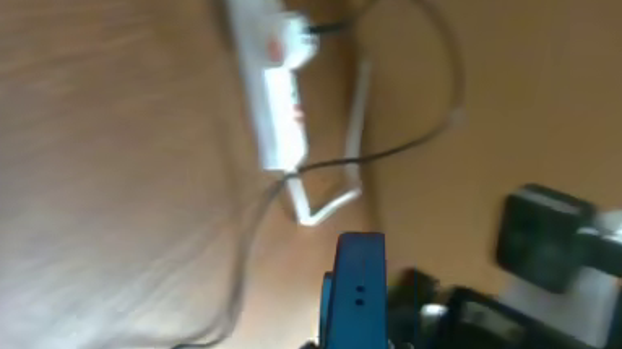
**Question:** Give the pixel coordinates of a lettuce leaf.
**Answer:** no lettuce leaf in this image

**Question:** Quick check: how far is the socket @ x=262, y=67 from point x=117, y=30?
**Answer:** 164 millimeters

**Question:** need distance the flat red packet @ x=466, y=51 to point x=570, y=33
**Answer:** no flat red packet in this image

